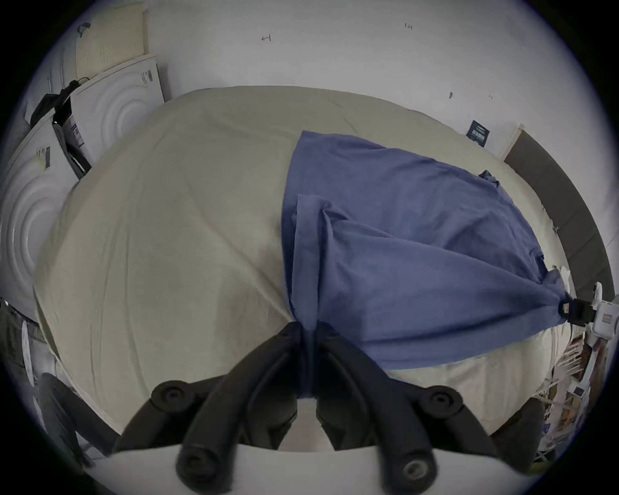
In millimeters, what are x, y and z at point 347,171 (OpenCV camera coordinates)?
(51, -106, 234)

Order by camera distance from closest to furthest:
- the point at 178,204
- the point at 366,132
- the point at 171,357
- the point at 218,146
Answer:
the point at 171,357 < the point at 178,204 < the point at 218,146 < the point at 366,132

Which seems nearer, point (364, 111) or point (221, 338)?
point (221, 338)

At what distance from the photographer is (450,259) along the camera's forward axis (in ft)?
0.563

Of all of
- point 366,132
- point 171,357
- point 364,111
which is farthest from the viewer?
point 364,111

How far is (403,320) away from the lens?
0.151 meters

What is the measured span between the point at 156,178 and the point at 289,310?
0.296m

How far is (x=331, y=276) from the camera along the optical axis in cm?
15.3

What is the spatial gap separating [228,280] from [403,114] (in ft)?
2.662

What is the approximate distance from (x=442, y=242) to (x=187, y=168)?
0.376 metres

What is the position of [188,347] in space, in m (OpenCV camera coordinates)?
(-0.103, 0.084, 0.118)

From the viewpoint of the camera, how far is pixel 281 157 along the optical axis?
243mm

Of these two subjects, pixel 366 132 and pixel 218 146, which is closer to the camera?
pixel 218 146

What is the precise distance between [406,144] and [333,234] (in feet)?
1.089

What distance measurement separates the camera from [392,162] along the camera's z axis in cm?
25.5

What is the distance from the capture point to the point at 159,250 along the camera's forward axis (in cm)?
15.8

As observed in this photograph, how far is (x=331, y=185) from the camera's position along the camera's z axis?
8.53 inches

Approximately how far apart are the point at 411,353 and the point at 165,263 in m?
0.264

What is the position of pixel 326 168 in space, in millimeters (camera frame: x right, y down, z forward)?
(22, -109, 234)

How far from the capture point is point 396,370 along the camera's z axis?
135mm

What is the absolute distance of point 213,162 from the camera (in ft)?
0.759

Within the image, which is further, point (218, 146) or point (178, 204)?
point (218, 146)

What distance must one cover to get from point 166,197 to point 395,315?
1.019 ft
